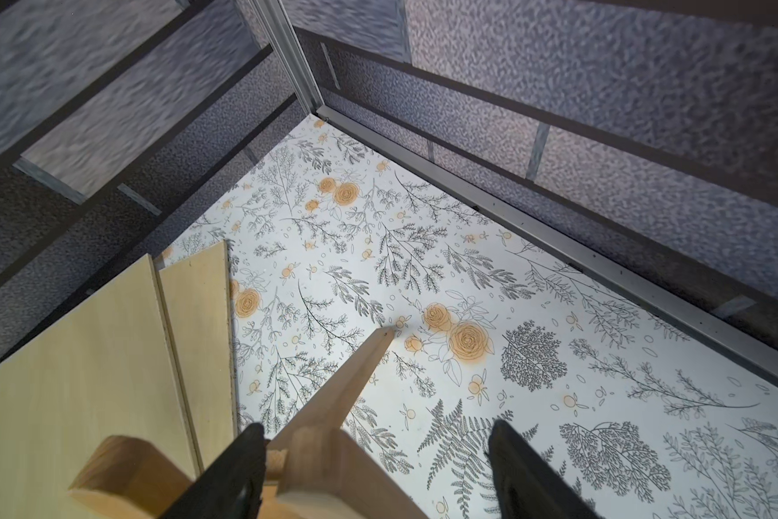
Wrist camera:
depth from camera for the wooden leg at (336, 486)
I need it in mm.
73 millimeters
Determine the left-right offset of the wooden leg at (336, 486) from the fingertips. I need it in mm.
left: 10 millimeters
